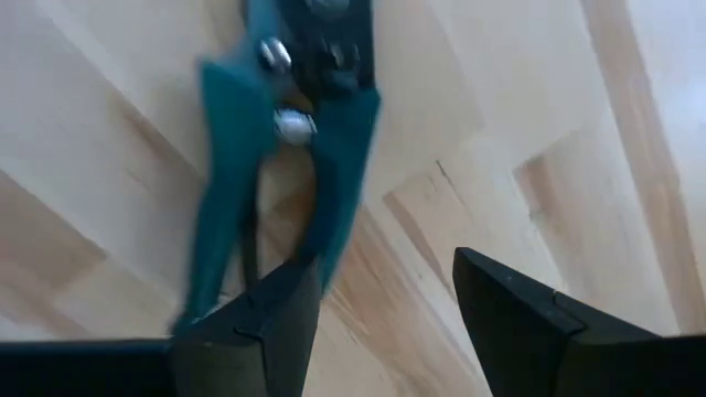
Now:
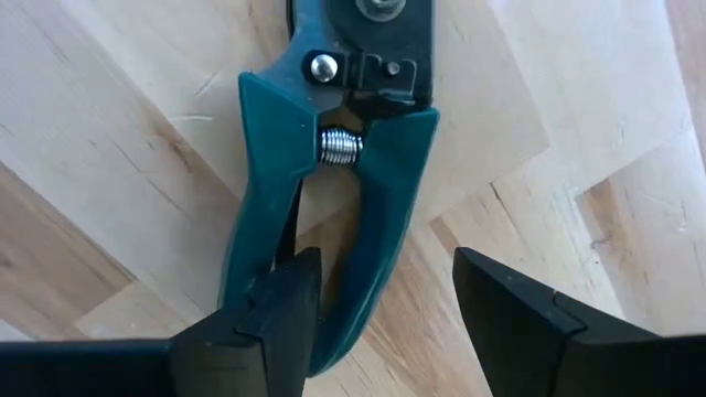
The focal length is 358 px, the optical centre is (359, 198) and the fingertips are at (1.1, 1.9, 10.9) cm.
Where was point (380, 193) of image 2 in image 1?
[332, 169]
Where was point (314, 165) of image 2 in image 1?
[271, 145]
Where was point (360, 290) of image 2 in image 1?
[321, 263]
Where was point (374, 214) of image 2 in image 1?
[328, 188]
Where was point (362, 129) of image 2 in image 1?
[313, 110]
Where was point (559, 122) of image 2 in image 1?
[492, 103]
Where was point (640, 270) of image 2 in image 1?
[573, 237]
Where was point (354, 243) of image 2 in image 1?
[312, 216]
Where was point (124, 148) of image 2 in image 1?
[91, 131]
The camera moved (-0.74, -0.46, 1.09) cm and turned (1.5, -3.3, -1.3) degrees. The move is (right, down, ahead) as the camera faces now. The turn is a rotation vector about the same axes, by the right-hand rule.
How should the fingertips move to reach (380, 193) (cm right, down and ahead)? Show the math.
Same point in image 1: (332, 169)
Lens distortion: small
Corrected for the turn = (332, 169) rotated by (-1.5, 3.3, 1.3) degrees = (353, 178)
Disparity in x = 353 - 380 = -27 px
Pixels from centre = 353 - 359 = -6 px
Depth = (focal length × move right - pixels from centre × move ahead) / disparity = (358 × (-0.74) - (-6) × 1.09) / (-27) = (-264.92 - (-6.54)) / (-27) = -258.38 / (-27) = 9.6 cm
Right of the camera = (x - centre x) × depth / focal length = (380 - 359) × 9.6 / 358 = 0.6 cm
Down from the camera = (y - centre y) × depth / focal length = (193 - 198) × 9.6 / 358 = -0.1 cm
From the fingertips = (right, down, depth) - fingertips = (0.6, -0.1, 9.6) - (1.1, 1.9, 10.9) = (-0.5, -2.0, -1.3) cm
Between the fingers? no
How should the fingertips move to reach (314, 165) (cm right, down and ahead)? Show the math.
Same point in image 1: (271, 145)
Lens distortion: small
Corrected for the turn = (271, 145) rotated by (-1.5, 3.3, 1.3) degrees = (294, 153)
Disparity in x = 294 - 314 = -20 px
Pixels from centre = 294 - 359 = -65 px
Depth = (focal length × move right - pixels from centre × move ahead) / disparity = (358 × (-0.74) - (-65) × 1.09) / (-20) = (-264.92 - (-70.85)) / (-20) = -194.07 / (-20) = 9.7 cm
Right of the camera = (x - centre x) × depth / focal length = (314 - 359) × 9.7 / 358 = -1.2 cm
Down from the camera = (y - centre y) × depth / focal length = (165 - 198) × 9.7 / 358 = -0.9 cm
From the fingertips = (right, down, depth) - fingertips = (-1.2, -0.9, 9.7) - (1.1, 1.9, 10.9) = (-2.3, -2.8, -1.2) cm
Between the fingers? no
